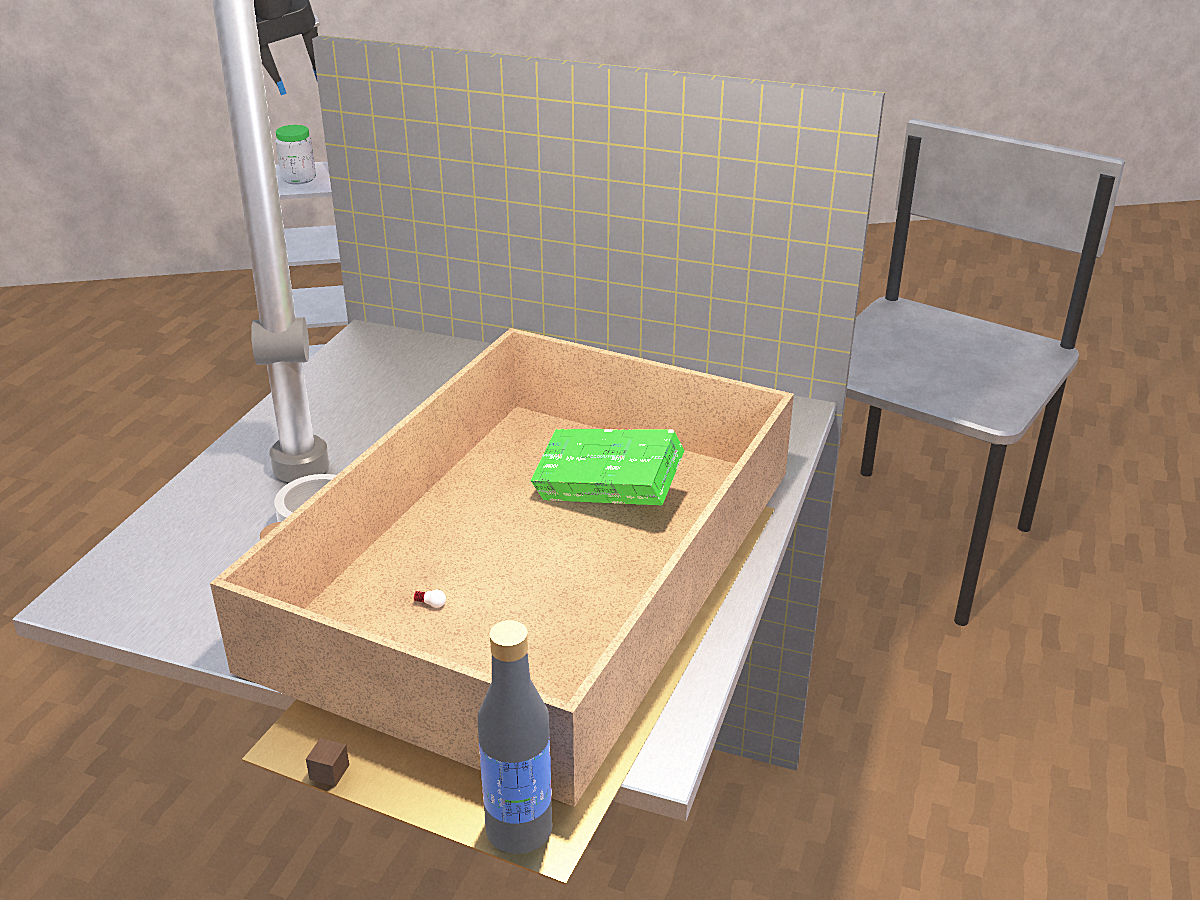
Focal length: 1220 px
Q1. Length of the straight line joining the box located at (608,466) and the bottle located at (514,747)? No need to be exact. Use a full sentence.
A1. The segment joining the box located at (608,466) and the bottle located at (514,747) has a length of 0.5 m.

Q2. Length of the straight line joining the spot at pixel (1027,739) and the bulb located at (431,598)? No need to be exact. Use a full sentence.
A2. The segment joining the spot at pixel (1027,739) and the bulb located at (431,598) has a length of 1.3 m.

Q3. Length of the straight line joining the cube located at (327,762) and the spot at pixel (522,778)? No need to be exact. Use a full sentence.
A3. The segment joining the cube located at (327,762) and the spot at pixel (522,778) has a length of 0.2 m.

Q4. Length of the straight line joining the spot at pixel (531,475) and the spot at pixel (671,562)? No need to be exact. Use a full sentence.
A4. The segment joining the spot at pixel (531,475) and the spot at pixel (671,562) has a length of 0.4 m.

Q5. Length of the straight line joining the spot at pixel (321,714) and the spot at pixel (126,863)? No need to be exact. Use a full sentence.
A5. The segment joining the spot at pixel (321,714) and the spot at pixel (126,863) has a length of 1.0 m.

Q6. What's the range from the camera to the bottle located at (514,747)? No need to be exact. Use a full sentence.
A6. The distance from the camera to the bottle located at (514,747) is 1.0 m.

